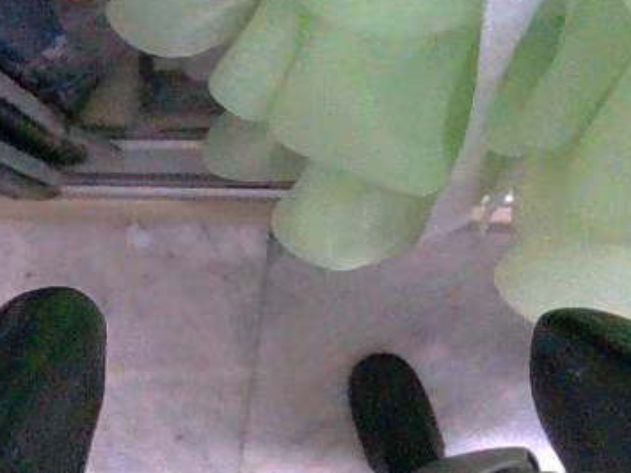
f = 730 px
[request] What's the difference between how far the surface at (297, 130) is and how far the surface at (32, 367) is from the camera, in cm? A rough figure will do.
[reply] 20
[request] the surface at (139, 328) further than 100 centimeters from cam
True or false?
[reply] False.
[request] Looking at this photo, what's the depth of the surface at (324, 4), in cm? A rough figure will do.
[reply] 21
